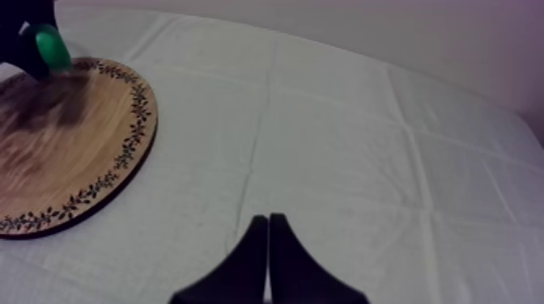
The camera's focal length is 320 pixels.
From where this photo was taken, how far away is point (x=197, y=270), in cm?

25.0 cm from the camera.

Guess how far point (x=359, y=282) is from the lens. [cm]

Estimated at 27.9 cm.

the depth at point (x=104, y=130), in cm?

Somewhere near 32.5 cm.

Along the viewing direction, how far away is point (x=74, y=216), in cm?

Roughly 24.2 cm from the viewpoint.

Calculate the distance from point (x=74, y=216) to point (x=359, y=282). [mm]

approx 278 mm

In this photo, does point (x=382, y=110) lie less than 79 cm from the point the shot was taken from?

yes

